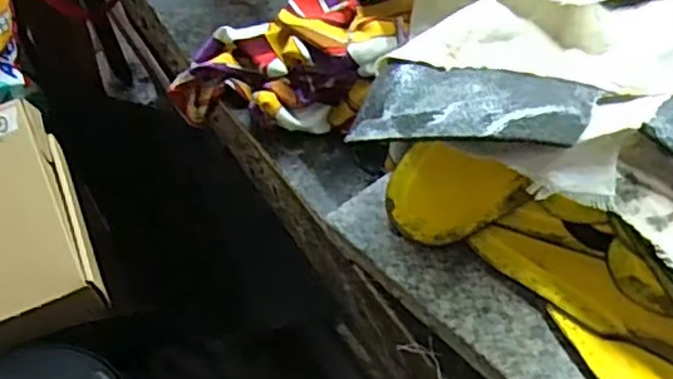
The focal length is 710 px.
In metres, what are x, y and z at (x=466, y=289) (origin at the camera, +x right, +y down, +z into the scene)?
(0.065, 0.050, 0.357)

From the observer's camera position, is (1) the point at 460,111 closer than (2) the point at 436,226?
Yes

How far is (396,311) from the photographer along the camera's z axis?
1.238 ft

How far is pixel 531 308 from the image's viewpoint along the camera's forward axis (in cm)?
34.5

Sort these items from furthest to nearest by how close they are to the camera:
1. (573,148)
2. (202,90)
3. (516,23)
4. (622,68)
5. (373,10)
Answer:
(202,90) → (373,10) → (516,23) → (622,68) → (573,148)

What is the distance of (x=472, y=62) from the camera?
387 millimetres

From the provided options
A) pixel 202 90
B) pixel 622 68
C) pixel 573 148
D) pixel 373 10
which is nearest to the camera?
pixel 573 148

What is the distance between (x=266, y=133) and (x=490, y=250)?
0.188 m

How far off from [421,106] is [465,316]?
107mm

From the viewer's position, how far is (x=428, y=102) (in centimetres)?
35.8

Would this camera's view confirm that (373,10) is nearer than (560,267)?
No

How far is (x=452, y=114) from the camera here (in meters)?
0.343

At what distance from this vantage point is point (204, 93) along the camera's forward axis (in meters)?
0.529

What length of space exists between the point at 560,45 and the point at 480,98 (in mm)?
83

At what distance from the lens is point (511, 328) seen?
339 millimetres

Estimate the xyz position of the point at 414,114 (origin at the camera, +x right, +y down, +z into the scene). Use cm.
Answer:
(3.9, -3.7, 35.4)

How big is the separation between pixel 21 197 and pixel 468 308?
1.578ft

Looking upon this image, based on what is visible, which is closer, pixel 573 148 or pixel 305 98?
pixel 573 148

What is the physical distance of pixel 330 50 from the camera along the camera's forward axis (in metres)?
0.442

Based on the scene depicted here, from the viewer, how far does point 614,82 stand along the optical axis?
347mm

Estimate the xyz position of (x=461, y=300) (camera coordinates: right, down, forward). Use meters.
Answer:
(0.062, 0.055, 0.352)

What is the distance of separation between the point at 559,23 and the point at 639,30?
4.3cm

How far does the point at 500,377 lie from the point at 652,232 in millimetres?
94
